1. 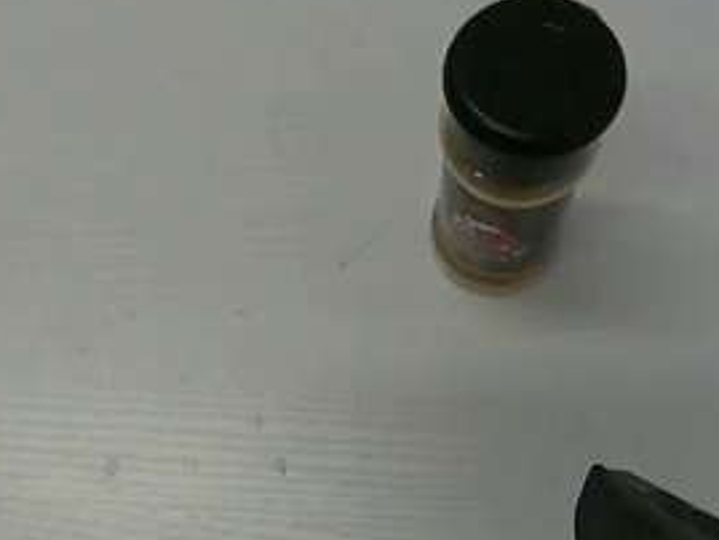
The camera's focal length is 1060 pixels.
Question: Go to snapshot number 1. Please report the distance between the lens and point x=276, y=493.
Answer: 314 mm.

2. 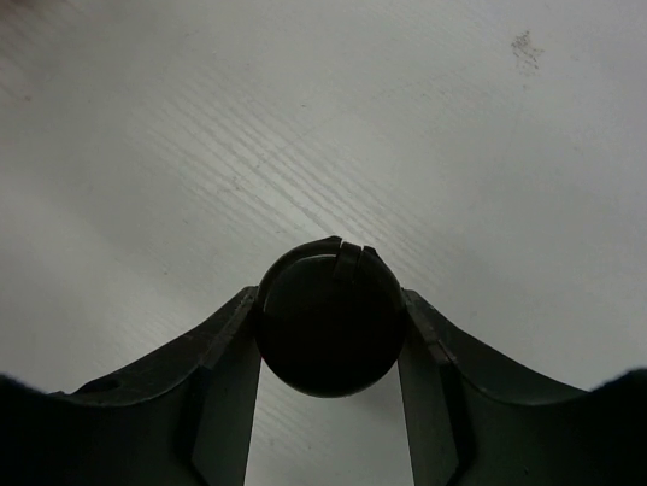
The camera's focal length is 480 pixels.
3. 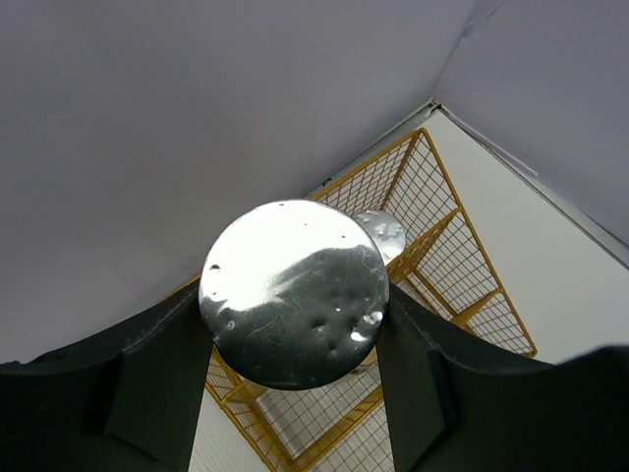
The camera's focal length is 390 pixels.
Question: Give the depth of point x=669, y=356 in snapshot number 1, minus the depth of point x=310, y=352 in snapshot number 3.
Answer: 217 mm.

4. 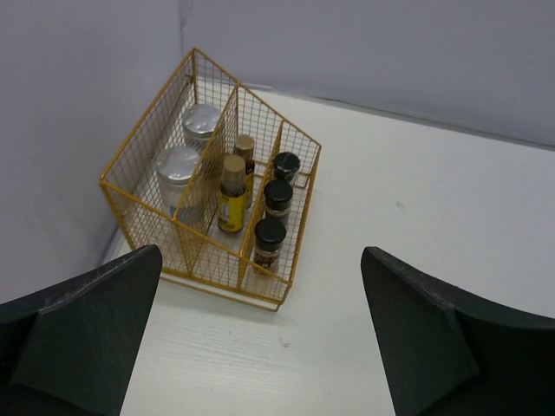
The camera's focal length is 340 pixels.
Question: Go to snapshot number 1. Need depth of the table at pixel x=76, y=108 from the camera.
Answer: 360 mm.

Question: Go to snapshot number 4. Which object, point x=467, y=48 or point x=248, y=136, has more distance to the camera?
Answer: Point x=467, y=48.

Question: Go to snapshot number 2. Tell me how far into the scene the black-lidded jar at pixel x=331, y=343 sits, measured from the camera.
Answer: 123 mm.

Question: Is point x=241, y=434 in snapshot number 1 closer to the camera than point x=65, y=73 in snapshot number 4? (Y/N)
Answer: Y.

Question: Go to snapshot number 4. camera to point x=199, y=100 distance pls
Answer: 766 mm.

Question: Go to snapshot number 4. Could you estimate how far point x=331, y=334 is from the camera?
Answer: 511 mm.

